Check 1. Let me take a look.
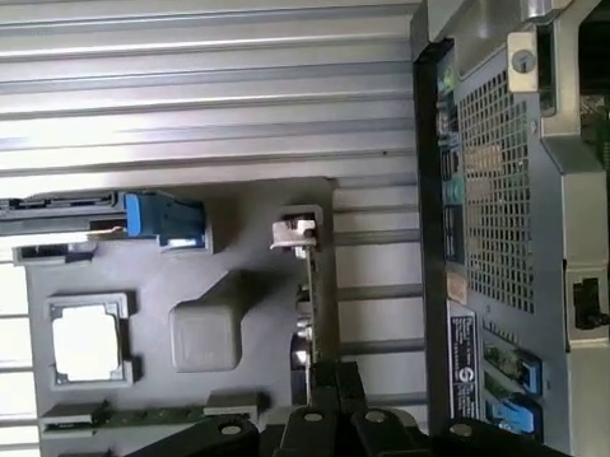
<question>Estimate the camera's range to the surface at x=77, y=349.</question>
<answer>33.1 cm</answer>
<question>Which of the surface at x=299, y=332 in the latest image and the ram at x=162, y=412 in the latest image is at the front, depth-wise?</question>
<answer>the surface at x=299, y=332 in the latest image</answer>
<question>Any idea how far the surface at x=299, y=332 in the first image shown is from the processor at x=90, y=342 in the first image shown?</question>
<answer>14.9 cm</answer>
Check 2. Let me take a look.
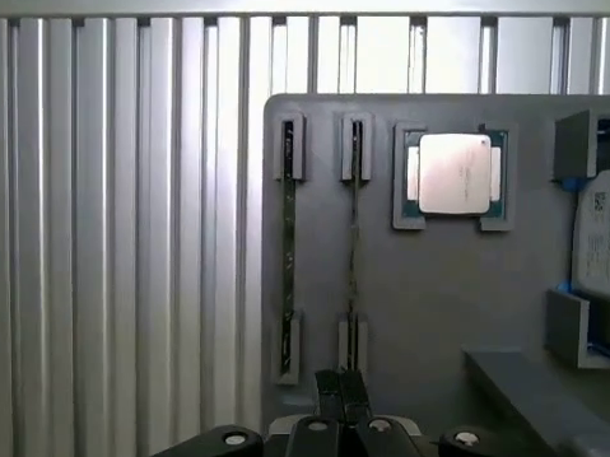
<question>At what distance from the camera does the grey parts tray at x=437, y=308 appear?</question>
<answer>28.2 cm</answer>
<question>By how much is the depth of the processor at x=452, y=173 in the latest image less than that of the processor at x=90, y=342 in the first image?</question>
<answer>6.5 cm</answer>
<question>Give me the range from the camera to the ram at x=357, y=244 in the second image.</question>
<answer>28.3 cm</answer>
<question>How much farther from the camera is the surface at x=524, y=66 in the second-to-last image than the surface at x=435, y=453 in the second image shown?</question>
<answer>10.3 cm</answer>
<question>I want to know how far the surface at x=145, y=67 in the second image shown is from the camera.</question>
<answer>30.0 cm</answer>
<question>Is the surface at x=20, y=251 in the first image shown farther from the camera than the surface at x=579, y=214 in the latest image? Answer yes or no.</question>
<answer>yes</answer>
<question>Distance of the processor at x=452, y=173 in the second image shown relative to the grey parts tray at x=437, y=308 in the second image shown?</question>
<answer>7.6 cm</answer>
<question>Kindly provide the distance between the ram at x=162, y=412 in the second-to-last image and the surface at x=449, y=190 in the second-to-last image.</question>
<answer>24.6 cm</answer>
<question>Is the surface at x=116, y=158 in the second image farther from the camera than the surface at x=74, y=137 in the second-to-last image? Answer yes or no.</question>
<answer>no</answer>
